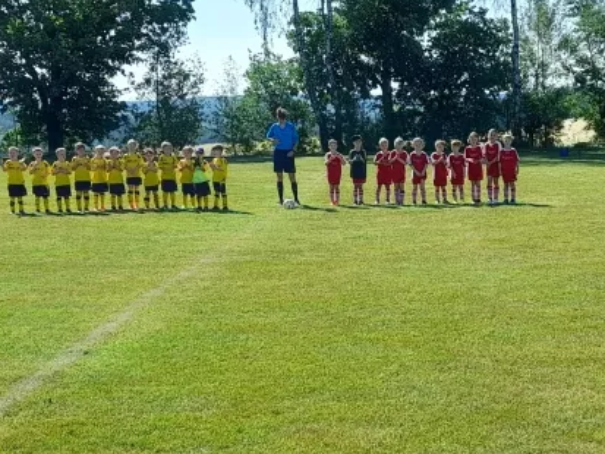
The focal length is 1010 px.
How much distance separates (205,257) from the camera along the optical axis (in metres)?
13.2

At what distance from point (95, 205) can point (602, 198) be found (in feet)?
33.9

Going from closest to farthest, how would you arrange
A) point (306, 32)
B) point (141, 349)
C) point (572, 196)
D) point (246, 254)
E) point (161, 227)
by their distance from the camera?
point (141, 349) < point (246, 254) < point (161, 227) < point (572, 196) < point (306, 32)

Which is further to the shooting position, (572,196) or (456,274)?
(572,196)

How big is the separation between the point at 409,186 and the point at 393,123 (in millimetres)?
23794

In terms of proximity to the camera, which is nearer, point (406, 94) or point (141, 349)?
point (141, 349)

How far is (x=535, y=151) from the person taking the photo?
1749 inches

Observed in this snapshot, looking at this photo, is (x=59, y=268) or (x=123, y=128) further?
(x=123, y=128)

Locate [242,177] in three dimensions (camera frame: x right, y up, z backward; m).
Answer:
(-1.77, 1.45, -29.97)

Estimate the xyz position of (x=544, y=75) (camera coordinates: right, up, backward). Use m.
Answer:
(12.73, 7.98, -52.70)

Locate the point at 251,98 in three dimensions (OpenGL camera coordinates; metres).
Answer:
(-2.54, 6.37, -50.42)

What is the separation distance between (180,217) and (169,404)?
12453mm

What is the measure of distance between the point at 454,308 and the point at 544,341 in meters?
1.51

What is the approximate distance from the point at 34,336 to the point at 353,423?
373 cm

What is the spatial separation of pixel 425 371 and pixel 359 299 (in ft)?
9.12

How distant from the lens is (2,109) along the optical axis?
49.8m

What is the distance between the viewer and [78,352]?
7.96 m

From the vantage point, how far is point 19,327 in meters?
8.97

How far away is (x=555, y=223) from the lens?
15.8 metres

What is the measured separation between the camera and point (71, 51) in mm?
46946

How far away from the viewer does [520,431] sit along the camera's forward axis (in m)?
5.67

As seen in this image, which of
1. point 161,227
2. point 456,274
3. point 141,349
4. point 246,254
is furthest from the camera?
point 161,227

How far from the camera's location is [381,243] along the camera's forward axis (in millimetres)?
13987
